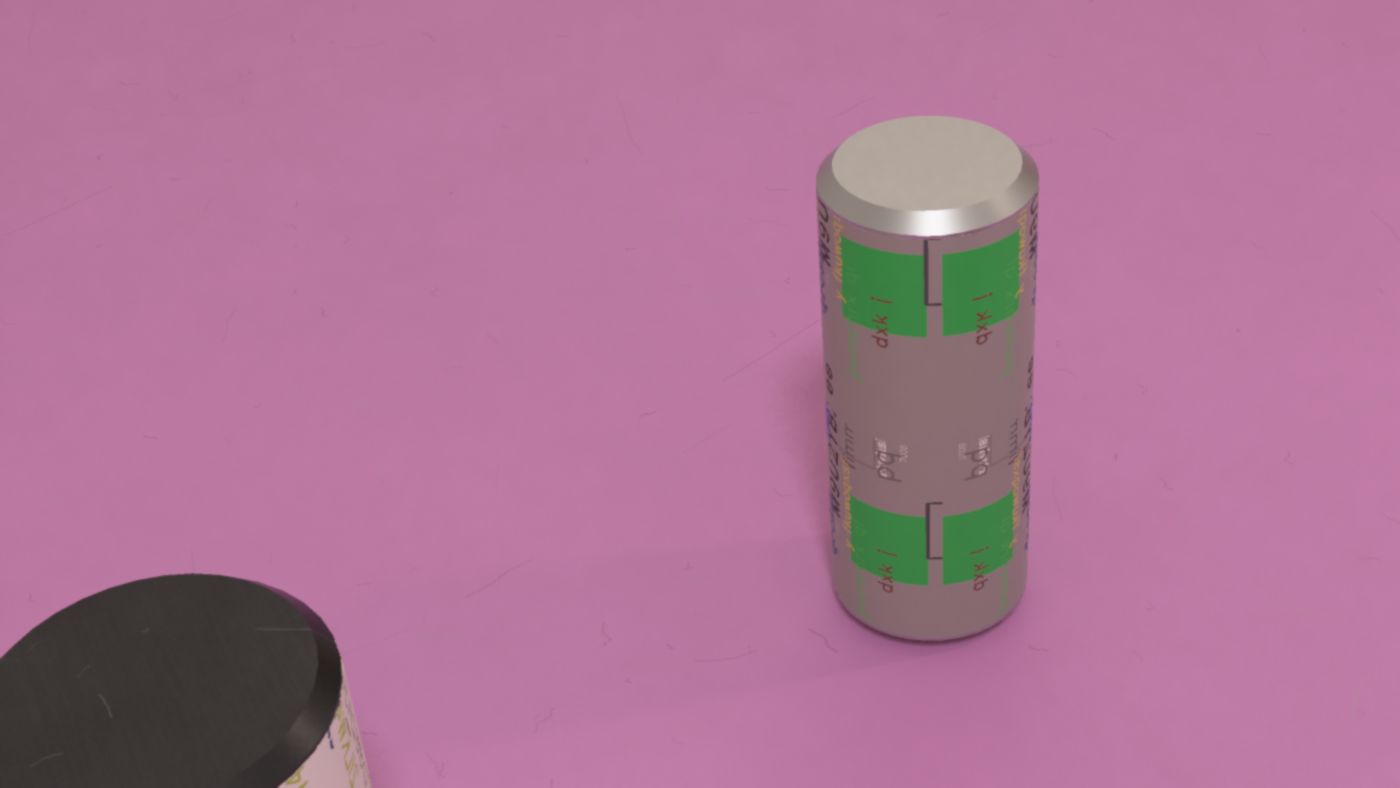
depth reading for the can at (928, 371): 49.6 cm
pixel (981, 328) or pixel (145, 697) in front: Pixel (145, 697)
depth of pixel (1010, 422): 51.4 cm
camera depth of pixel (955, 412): 50.3 cm
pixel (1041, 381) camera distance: 64.3 cm
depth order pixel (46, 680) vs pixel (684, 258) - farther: Pixel (684, 258)
